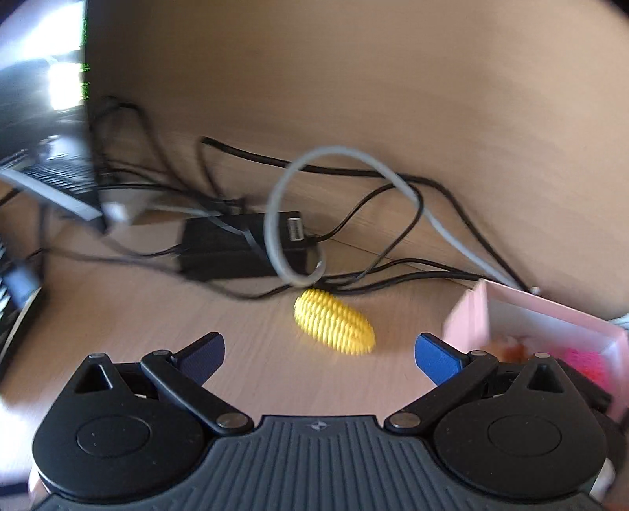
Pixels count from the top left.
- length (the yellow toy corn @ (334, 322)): 6.7 cm
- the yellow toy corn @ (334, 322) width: 3.3 cm
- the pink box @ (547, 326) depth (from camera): 18.1 cm
